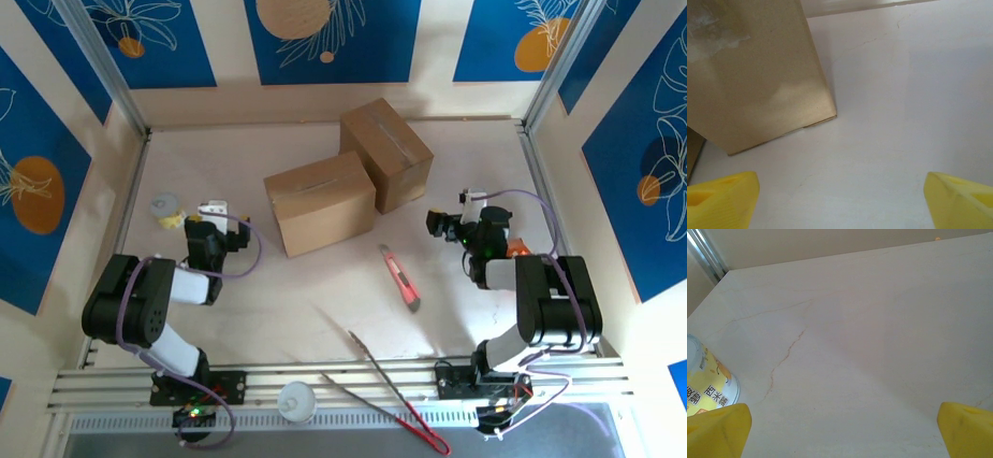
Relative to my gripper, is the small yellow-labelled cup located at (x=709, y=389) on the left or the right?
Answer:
Left
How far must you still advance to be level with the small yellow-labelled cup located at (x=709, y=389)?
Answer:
Around 5.4 cm
